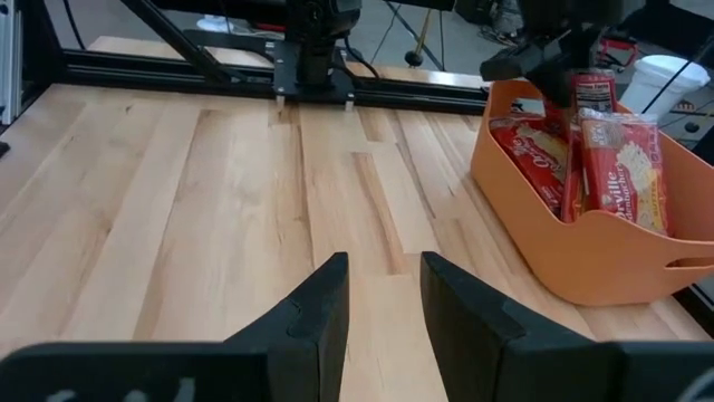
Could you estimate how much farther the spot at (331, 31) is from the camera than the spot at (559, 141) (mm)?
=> roughly 73 millimeters
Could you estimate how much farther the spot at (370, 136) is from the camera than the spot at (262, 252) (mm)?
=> roughly 188 millimeters
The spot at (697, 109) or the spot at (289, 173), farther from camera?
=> the spot at (697, 109)
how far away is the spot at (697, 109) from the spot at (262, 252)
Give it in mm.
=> roughly 3642 millimeters
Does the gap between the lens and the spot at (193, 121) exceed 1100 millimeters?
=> no
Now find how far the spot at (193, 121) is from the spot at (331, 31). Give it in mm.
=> roughly 226 millimeters
